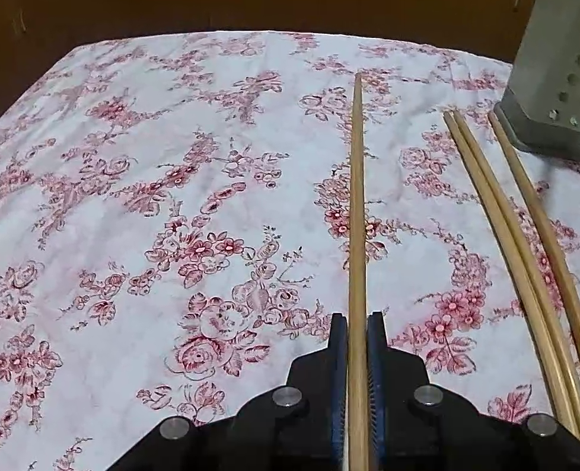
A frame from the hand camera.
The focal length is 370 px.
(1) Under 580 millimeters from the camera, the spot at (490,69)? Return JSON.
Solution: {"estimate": true}
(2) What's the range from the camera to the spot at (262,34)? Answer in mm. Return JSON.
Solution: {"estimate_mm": 302}
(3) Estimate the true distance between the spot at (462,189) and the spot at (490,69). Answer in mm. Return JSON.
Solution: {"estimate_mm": 182}
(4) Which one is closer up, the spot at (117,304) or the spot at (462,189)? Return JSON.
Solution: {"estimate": "spot at (117,304)"}
